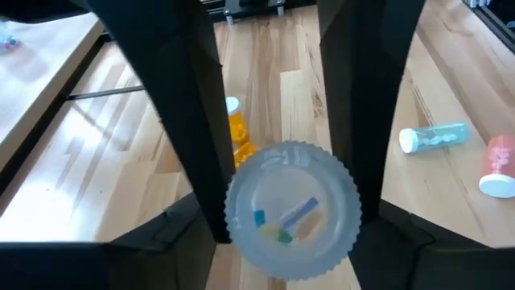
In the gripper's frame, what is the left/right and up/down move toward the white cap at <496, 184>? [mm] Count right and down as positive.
(208, 58)
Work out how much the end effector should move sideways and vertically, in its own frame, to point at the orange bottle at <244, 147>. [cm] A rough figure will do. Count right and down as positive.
(-3, 6)
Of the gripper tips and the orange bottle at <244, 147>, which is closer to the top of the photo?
the orange bottle at <244, 147>
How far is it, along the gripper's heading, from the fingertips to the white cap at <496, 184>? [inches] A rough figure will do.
5
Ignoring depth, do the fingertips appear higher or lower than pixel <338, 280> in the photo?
higher
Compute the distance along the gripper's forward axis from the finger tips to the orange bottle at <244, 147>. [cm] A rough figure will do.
21
